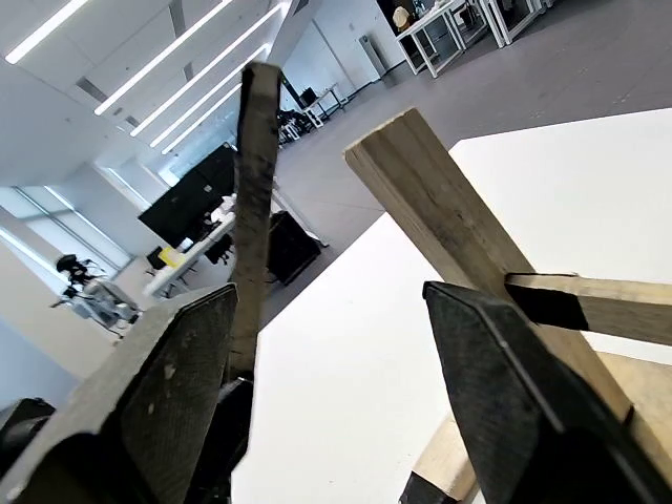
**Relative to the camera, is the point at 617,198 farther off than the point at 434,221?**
yes

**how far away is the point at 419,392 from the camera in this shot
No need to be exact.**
32 cm

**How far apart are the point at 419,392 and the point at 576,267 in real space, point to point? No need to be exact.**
20 cm

